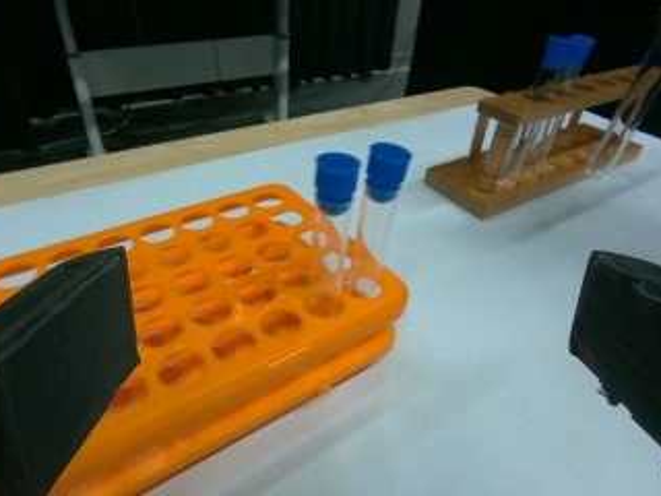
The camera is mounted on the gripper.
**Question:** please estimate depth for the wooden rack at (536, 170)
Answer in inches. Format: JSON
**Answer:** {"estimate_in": 15.3}

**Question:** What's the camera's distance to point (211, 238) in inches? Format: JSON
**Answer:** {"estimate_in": 9.3}

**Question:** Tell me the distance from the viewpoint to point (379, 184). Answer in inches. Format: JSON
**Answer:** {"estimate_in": 6.9}

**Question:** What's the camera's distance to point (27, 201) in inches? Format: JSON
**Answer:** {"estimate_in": 13.0}

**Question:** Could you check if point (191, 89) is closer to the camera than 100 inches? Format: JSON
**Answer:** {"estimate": true}

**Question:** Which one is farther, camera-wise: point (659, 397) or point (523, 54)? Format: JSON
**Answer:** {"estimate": "point (523, 54)"}

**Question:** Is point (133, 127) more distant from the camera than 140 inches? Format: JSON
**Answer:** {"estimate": false}

